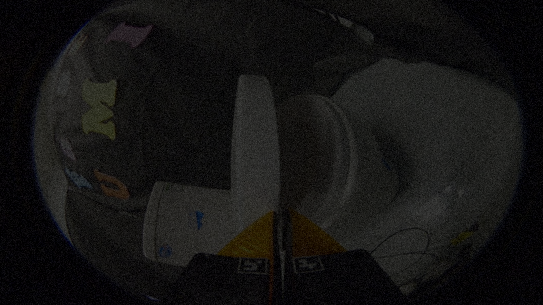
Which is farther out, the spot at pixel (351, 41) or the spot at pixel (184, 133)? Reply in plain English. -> Between the spot at pixel (184, 133) and the spot at pixel (351, 41), the one that lies farther from the camera is the spot at pixel (184, 133).
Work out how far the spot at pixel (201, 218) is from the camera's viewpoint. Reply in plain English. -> From the viewpoint of this photo, the spot at pixel (201, 218) is 452 millimetres away.
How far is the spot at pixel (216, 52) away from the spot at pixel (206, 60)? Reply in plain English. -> The real-world distance between the spot at pixel (216, 52) and the spot at pixel (206, 60) is approximately 66 millimetres.
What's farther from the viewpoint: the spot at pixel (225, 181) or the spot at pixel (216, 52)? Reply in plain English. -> From the camera's viewpoint, the farther of the spot at pixel (225, 181) and the spot at pixel (216, 52) is the spot at pixel (225, 181).
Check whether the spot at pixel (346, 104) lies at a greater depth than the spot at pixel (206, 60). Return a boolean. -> true
